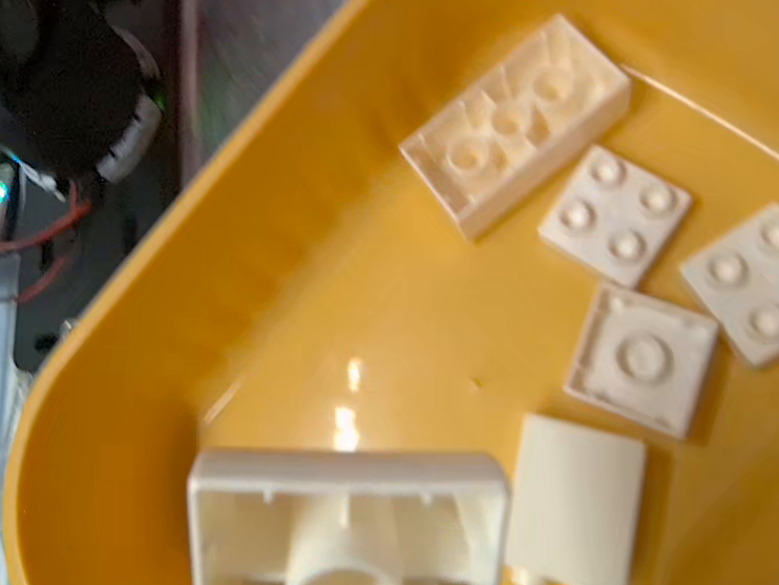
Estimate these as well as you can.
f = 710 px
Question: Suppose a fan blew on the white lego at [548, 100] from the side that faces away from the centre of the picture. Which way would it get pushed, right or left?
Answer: left

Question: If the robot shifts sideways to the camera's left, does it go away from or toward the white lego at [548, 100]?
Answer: away from

